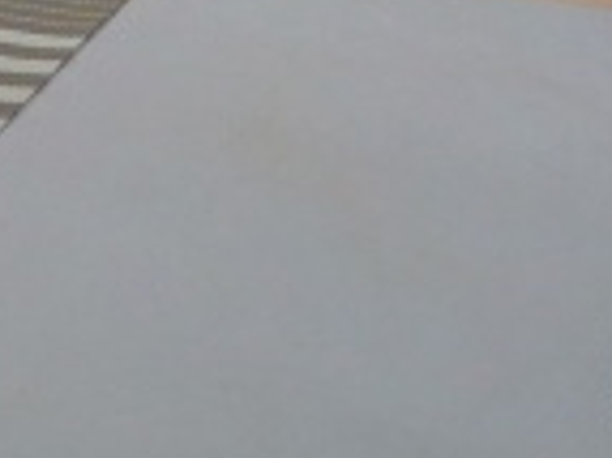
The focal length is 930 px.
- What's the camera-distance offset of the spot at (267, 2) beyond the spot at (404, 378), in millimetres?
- Relative to the spot at (404, 378), the spot at (267, 2) is further back by 181 mm.
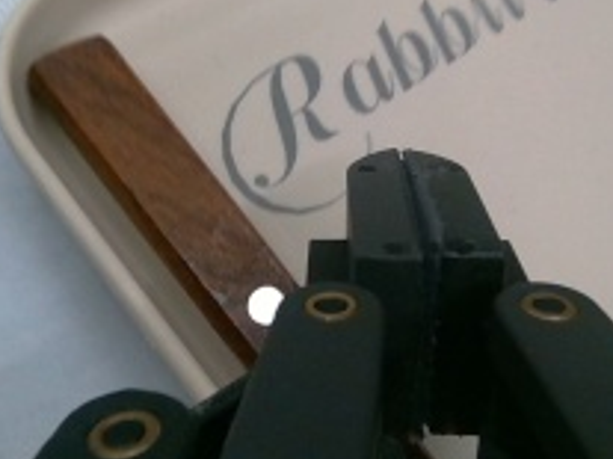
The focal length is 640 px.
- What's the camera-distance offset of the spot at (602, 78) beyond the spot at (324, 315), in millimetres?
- Relative to the spot at (324, 315), the spot at (602, 78) is further back by 69 mm.
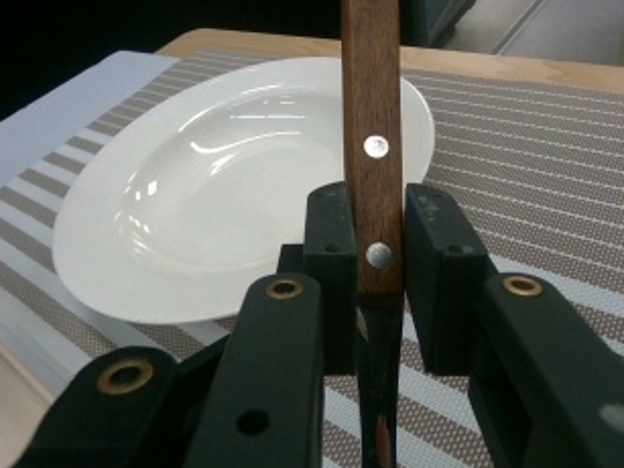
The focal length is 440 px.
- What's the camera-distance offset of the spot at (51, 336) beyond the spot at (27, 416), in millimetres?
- Relative to the spot at (27, 416), the spot at (51, 336) is further back by 33 mm.
